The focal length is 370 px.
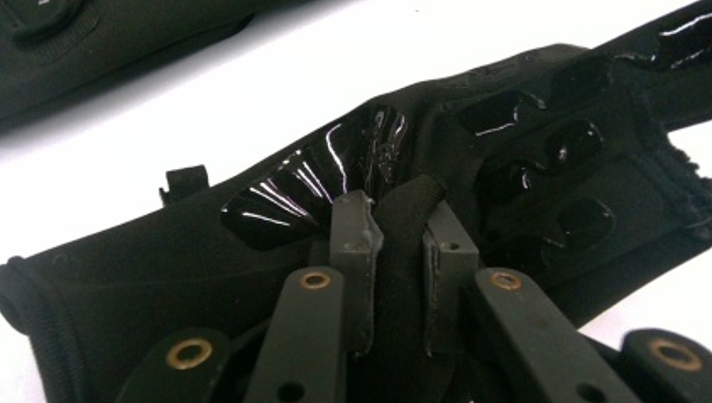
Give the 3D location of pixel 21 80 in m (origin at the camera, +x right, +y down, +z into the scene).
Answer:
(-0.110, -0.040, 0.119)

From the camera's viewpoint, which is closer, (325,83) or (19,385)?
(19,385)

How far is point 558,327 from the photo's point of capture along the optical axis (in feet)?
0.19

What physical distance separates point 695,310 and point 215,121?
0.583ft

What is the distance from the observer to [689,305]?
12.5 centimetres

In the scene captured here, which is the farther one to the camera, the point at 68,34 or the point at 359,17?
the point at 359,17

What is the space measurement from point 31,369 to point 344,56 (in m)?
0.14

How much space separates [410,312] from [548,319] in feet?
0.10

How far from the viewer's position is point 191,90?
13.5 centimetres

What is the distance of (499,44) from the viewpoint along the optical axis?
0.15 meters

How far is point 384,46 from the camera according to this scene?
0.14 m

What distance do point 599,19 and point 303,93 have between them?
0.13m

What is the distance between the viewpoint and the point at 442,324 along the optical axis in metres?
0.08

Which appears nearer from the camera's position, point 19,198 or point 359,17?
point 19,198

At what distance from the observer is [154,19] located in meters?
0.12

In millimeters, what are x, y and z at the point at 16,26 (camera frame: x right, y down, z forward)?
(-113, -58, 121)

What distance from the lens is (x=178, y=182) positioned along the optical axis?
121mm
